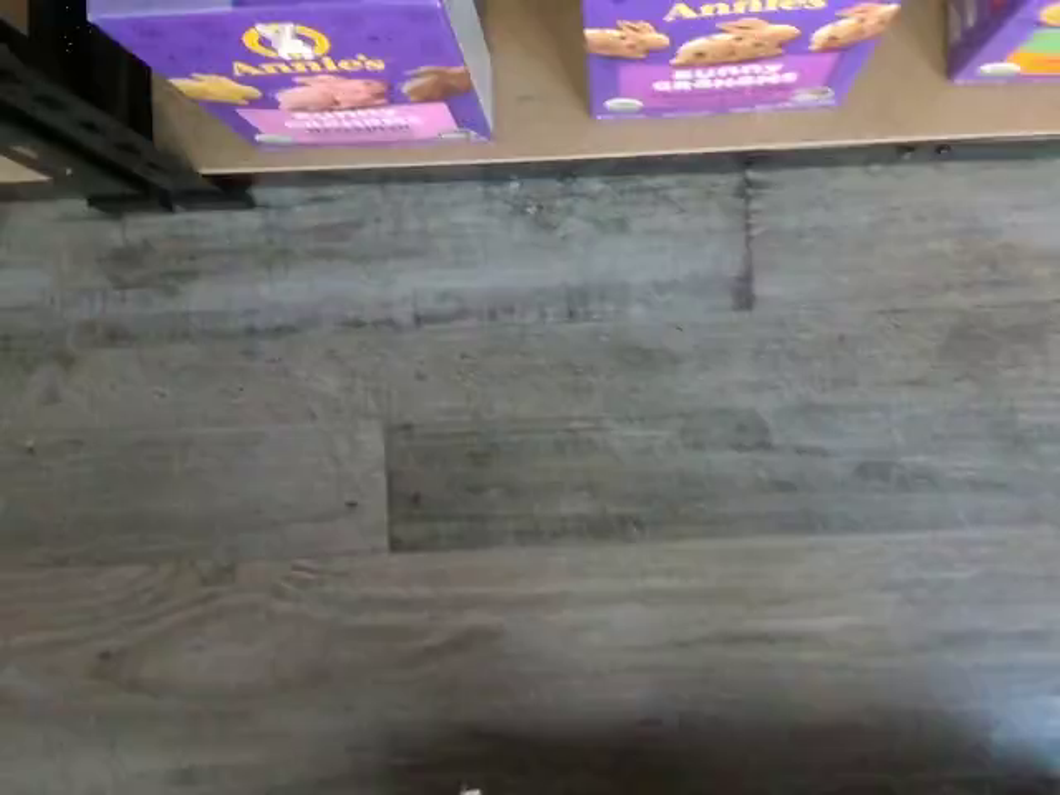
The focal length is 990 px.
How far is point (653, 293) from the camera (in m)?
0.635
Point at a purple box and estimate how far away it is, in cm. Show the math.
Position in the image: (664, 58)
Edge pixels: (588, 59), (865, 59)
Span in the image = 865 - 588 = 277 px
Real span ≈ 13.6 cm
Distance from the camera = focal length * real span / span in the image = 990 * 13.6 / 277 = 48.6 cm
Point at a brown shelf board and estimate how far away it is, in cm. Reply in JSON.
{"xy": [903, 103], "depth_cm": 56.0}
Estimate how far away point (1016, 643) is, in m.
0.608
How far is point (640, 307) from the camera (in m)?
0.635
